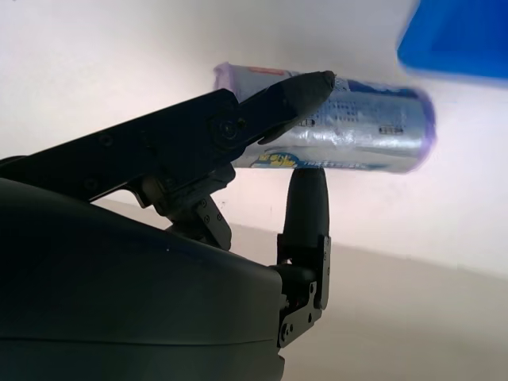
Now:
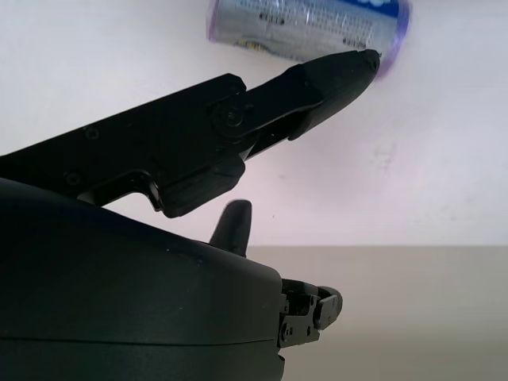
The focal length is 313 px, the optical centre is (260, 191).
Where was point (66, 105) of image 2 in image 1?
[90, 79]
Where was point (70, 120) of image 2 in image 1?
[91, 93]
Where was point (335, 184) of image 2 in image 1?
[342, 199]
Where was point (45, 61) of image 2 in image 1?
[79, 35]
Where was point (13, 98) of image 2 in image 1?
[30, 59]
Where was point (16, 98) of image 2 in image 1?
[33, 59]
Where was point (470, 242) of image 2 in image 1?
[440, 260]
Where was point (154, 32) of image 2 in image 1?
[215, 40]
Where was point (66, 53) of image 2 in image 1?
[106, 34]
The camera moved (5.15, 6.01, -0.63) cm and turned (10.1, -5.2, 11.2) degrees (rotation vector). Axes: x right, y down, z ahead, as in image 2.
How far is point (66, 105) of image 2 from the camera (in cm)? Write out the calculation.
Same point in image 1: (90, 79)
Lens distortion: small
With the camera's turn undone = (90, 79) rotated by (-10.1, 5.2, -11.2) degrees = (119, 170)
Shift in y = 170 - 105 = 65 px
Pixels from centre = 170 - 191 = -21 px
Depth = (focal length × move down - pixels from centre × move ahead) / shift = (313 × 6.01 - (-21) × (-0.63)) / 65 = (1881.13 - 13.23) / 65 = 1867.9 / 65 = 28.7 cm
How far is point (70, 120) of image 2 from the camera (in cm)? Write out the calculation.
Same point in image 1: (91, 93)
Lens distortion: small
With the camera's turn undone = (91, 93) rotated by (-10.1, 5.2, -11.2) degrees = (121, 183)
Shift in y = 183 - 120 = 63 px
Pixels from centre = 183 - 191 = -8 px
Depth = (focal length × move down - pixels from centre × move ahead) / shift = (313 × 6.01 - (-8) × (-0.63)) / 63 = (1881.13 - 5.04) / 63 = 1876.09 / 63 = 29.8 cm
